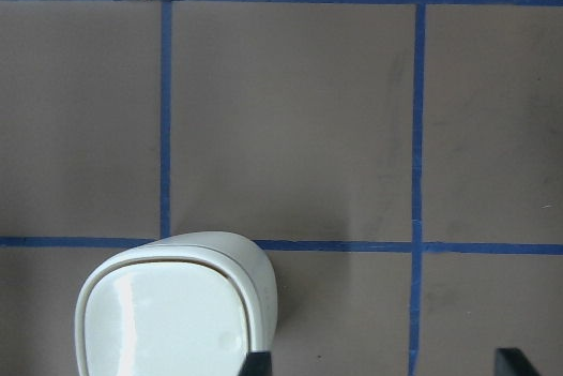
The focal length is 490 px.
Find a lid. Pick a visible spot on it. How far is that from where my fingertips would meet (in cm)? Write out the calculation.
Where the fingertips would meet: pixel (382, 374), depth: about 16.0 cm
Lid: pixel (163, 344), depth: about 34.9 cm
Forward = object depth - fingertip depth = 34.9 - 16.0 = 18.9 cm
Right of the fingertips: about -14.2 cm
Down from the fingertips: about 5.0 cm
Total distance = sqrt(forward^2 + right^2 + down^2) = sqrt(18.9^2 + (-14.2)^2 + 5.0^2) = 24.2 cm
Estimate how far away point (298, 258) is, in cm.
47.9
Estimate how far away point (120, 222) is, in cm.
47.8
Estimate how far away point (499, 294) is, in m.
0.481
